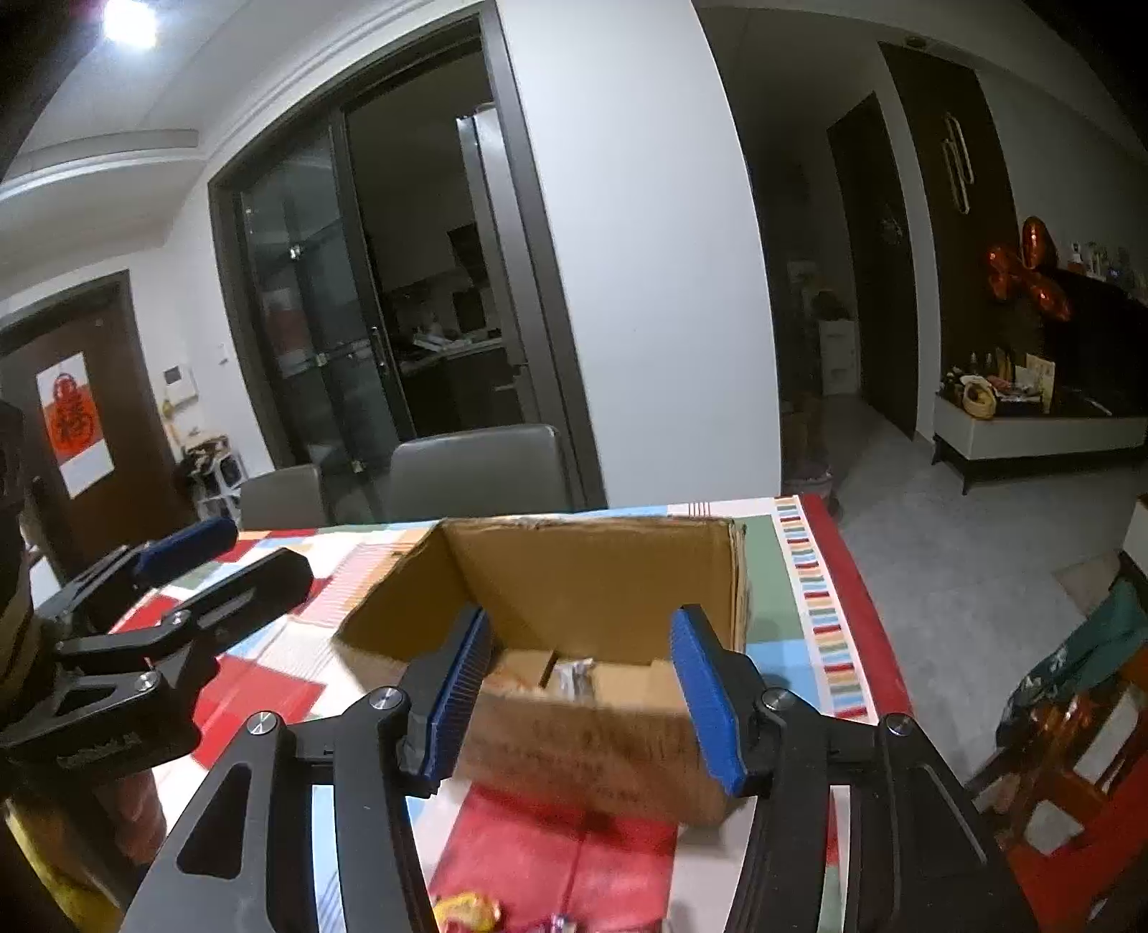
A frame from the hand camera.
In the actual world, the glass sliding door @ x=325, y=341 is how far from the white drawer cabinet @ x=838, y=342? Approximately 3285 mm
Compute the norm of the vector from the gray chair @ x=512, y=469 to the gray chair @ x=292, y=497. Approximately 566 mm
